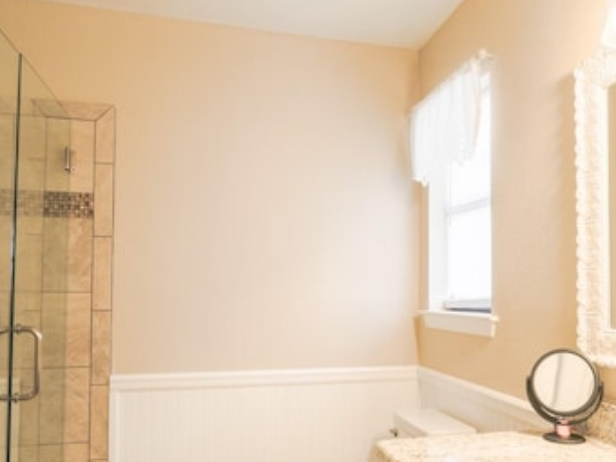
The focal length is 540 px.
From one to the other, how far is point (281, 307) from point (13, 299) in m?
1.01

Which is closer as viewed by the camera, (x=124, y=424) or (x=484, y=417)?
(x=484, y=417)

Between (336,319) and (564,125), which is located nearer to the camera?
(564,125)

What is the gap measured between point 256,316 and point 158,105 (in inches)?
39.0

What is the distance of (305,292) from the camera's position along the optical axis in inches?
96.7

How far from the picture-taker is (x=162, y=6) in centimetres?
244

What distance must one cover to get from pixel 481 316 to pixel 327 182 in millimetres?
970

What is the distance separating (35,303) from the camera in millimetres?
2064

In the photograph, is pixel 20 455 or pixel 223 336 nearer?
pixel 20 455

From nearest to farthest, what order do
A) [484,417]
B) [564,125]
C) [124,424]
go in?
[564,125], [484,417], [124,424]

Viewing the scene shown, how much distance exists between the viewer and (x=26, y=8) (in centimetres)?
244

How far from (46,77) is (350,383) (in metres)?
1.82

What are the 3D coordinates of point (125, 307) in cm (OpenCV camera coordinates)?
(-74, 32, 233)

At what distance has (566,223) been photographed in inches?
58.6

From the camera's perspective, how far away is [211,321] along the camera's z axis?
2384 millimetres

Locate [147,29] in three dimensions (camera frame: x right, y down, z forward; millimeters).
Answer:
(-666, -846, 2504)

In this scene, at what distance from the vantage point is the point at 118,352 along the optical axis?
7.57 ft

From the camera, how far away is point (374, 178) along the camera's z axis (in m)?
2.57

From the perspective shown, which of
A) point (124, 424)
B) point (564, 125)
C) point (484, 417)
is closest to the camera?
point (564, 125)

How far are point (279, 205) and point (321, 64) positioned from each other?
69 cm

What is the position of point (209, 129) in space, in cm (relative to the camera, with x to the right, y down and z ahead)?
(-42, -43, 249)

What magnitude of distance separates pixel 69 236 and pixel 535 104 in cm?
184

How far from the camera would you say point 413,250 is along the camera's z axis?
256cm
